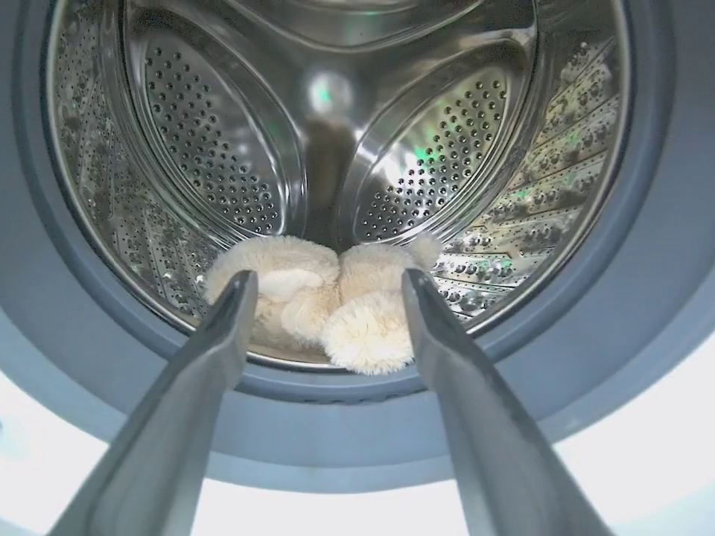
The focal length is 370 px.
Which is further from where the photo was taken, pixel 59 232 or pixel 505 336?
pixel 505 336

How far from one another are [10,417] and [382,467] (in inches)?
8.01

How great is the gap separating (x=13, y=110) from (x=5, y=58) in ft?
0.074

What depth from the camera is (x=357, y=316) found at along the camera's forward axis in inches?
11.11

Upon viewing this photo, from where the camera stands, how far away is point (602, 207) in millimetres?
218

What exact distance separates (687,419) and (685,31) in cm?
19.5

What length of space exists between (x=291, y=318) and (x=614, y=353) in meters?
0.227

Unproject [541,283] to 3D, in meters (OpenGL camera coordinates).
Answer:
(0.124, -0.011, -0.254)

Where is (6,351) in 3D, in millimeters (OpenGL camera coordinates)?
(-152, -36, -146)

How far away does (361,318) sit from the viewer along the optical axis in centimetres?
28.1

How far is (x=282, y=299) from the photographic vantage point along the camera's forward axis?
12.67 inches

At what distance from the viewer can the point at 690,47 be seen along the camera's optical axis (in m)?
0.139

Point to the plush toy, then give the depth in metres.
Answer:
[317, 306], 0.312 metres

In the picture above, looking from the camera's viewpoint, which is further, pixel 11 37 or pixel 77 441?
pixel 77 441

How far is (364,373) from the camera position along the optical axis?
0.932ft

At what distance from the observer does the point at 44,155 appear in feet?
0.563

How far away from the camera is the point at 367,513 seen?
0.245m
